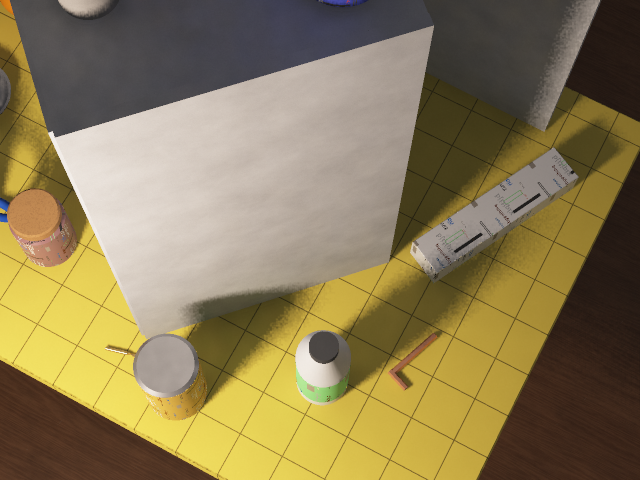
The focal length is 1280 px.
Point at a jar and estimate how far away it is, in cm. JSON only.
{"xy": [41, 227], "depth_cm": 134.9}
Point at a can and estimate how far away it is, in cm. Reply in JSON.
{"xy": [170, 376], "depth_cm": 127.4}
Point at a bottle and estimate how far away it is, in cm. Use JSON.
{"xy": [322, 367], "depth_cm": 127.7}
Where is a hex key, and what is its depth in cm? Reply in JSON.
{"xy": [408, 359], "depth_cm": 140.1}
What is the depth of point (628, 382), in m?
2.17
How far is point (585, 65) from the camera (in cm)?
237.5
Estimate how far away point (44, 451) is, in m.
2.13
